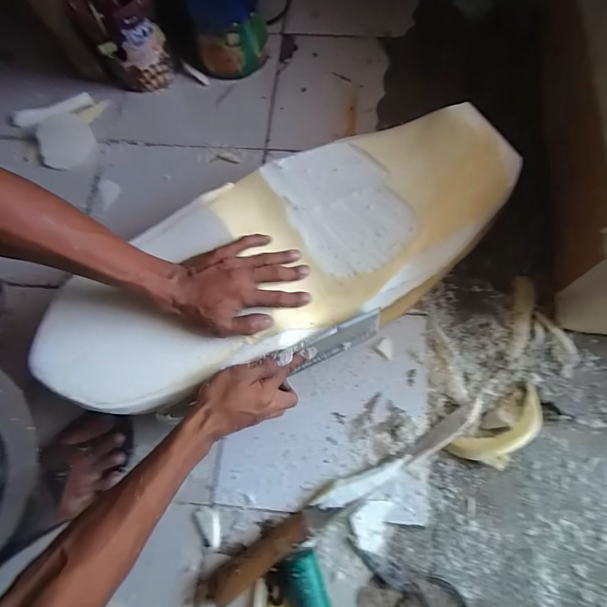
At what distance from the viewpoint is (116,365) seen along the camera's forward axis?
0.454 metres

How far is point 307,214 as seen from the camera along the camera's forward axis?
52.9 centimetres

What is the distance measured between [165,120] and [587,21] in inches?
28.33

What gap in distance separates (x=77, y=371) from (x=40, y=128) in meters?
0.524

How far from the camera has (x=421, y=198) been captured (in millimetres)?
509

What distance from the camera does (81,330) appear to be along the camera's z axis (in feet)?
1.514

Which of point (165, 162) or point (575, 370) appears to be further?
point (165, 162)

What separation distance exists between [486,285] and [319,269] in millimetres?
295

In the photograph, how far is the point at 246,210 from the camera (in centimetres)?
52.4

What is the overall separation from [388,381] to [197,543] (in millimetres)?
340

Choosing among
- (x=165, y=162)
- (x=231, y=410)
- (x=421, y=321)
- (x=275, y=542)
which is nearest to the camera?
(x=231, y=410)

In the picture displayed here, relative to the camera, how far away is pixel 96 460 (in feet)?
1.685

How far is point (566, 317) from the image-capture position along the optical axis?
1.812 feet

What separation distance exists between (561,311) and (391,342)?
0.253m

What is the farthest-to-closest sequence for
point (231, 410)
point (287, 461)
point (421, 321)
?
point (421, 321) → point (287, 461) → point (231, 410)

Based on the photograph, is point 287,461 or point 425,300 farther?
point 425,300

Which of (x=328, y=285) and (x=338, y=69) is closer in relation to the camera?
(x=328, y=285)

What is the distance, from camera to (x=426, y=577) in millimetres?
482

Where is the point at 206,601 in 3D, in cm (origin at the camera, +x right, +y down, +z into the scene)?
(-12.3, 38.0, 47.8)

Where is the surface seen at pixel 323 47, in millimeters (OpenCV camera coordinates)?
(40, -510, 768)

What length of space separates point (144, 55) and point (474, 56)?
0.585m

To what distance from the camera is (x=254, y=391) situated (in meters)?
0.431

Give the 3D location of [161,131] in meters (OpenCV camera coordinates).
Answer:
(-0.264, -0.320, 0.717)
